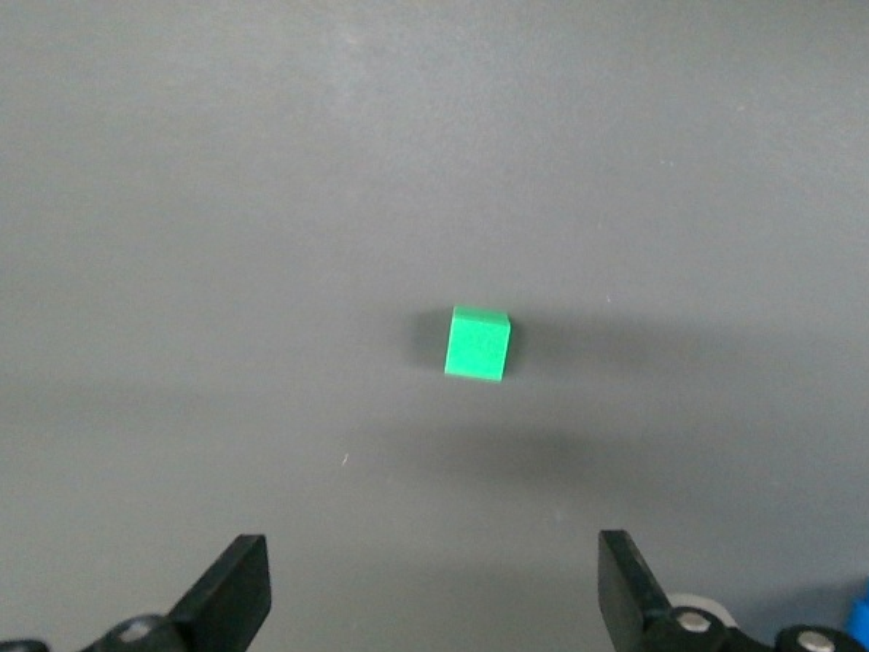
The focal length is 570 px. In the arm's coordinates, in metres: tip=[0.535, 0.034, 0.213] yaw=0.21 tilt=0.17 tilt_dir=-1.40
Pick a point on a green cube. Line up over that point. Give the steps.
Green cube: at (478, 344)
Where the gripper would land: (457, 367)
Gap right in the picture ≈ 0.015 m
Gap up in the picture ≈ 0.021 m
Picture right, in the arm's axes = (cos(yaw), sin(yaw)) = (cos(0.21), sin(0.21)) = (0.978, 0.208)
Picture up, in the arm's axes = (-sin(yaw), cos(yaw)) = (-0.208, 0.978)
Move = gap right * picture right + gap up * picture up = 0.015 * (0.978, 0.208) + 0.021 * (-0.208, 0.978) = (0.010, 0.024) m
Target = tip + move = (0.535, 0.034) + (0.010, 0.024) = (0.545, 0.058) m
Distance to move = sqrt(0.010^2 + 0.024^2) = 0.026 m
Lined up before the move (within 0.02 m)? 0.026 >= 0.02, so no
